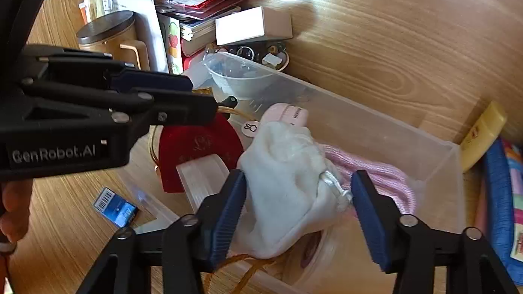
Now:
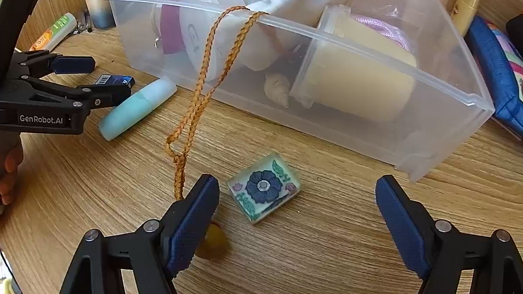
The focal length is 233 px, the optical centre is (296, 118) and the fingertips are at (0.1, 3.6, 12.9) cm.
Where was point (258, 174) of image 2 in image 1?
out of view
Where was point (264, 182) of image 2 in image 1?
out of view
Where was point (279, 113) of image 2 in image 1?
[274, 283]
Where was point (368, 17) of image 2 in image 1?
[379, 163]
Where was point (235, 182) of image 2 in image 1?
out of view
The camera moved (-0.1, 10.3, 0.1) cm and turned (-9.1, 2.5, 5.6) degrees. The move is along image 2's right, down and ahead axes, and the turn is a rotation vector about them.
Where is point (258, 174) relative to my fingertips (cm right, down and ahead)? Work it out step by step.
Match in image 1: out of view, so can't triangulate
Depth by eye ≈ 12.2 cm
Right of the camera = (x - centre x) * depth / focal length = (258 - 296) * 12.2 / 233 = -2.0 cm
Down from the camera = (y - centre y) * depth / focal length = (174 - 118) * 12.2 / 233 = 2.9 cm
From the fingertips = (right, down, depth) - fingertips = (-2.0, 2.9, 12.2) - (0.1, 3.6, 12.9) = (-2.1, -0.7, -0.7) cm
If I closed now, would that point be between the fingertips? maybe
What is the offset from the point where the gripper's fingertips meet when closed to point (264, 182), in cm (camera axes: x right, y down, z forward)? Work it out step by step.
Match in image 1: out of view, so can't triangulate
Depth by eye ≈ 12.0 cm
Right of the camera = (x - centre x) * depth / focal length = (264 - 296) * 12.0 / 233 = -1.6 cm
Down from the camera = (y - centre y) * depth / focal length = (182 - 118) * 12.0 / 233 = 3.3 cm
From the fingertips = (right, down, depth) - fingertips = (-1.6, 3.3, 12.0) - (0.1, 3.6, 12.9) = (-1.7, -0.3, -0.9) cm
If I closed now, would that point be between the fingertips? yes
